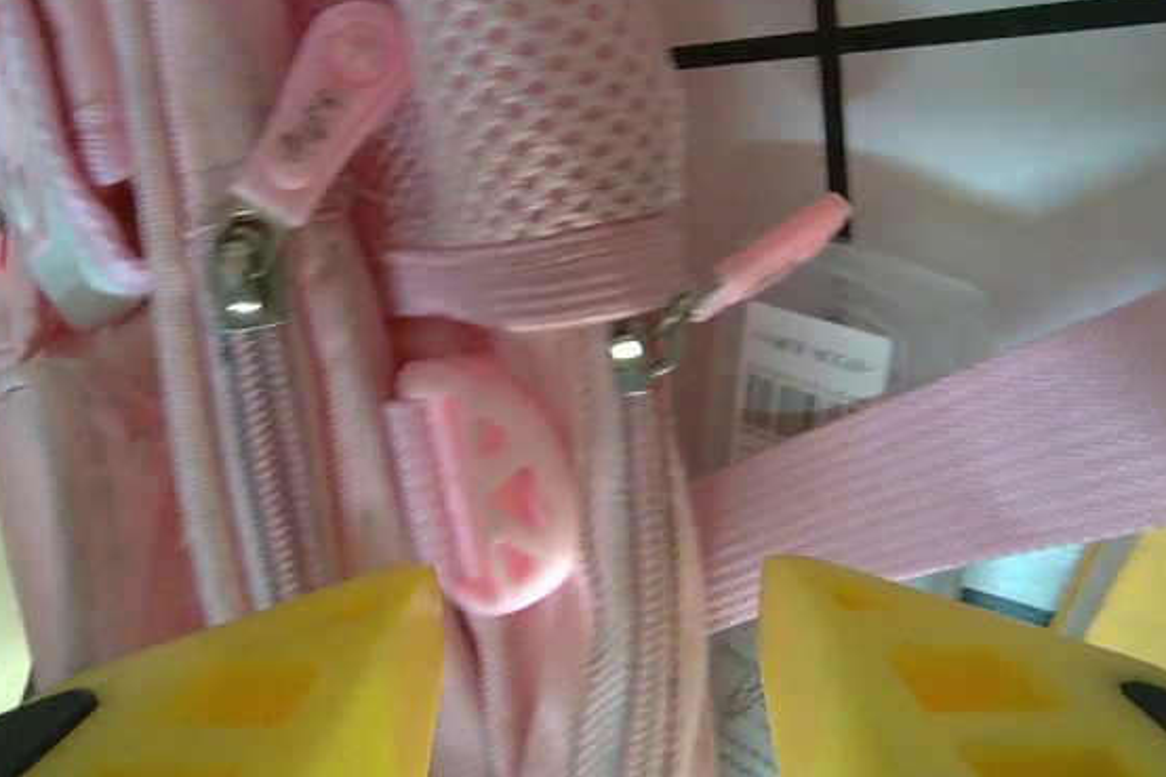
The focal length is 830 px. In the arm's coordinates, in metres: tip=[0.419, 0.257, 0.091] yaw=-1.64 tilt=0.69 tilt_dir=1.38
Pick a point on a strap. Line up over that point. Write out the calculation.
Strap: pixel (956, 439)
Where the gripper would land: (758, 460)
Error right in the image ≈ 0.024 m
Error up in the image ≈ 0.009 m
Image right, in the arm's axes = (cos(yaw), sin(yaw)) = (cos(-1.64), sin(-1.64)) = (-0.069, -0.998)
Image up, in the arm's axes = (-sin(yaw), cos(yaw)) = (0.998, -0.069)
Move = error right · image right + error up · image up = 0.024 · (-0.069, -0.998) + 0.009 · (0.998, -0.069) = (0.007, -0.025) m
New position = tip + move = (0.419, 0.257) + (0.007, -0.025) = (0.426, 0.232) m
Distance to move = √(0.007² + (-0.025)²) = 0.026 m
Lined up before moving (within 0.02 m)? 0.026 ≥ 0.02, so no
